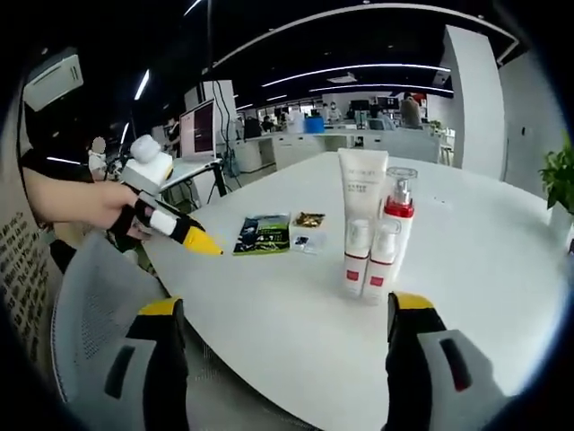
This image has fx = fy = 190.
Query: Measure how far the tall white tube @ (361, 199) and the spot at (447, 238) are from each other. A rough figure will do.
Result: Around 27 cm, point to point.
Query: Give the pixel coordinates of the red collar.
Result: (397, 208)
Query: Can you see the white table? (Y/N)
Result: Y.
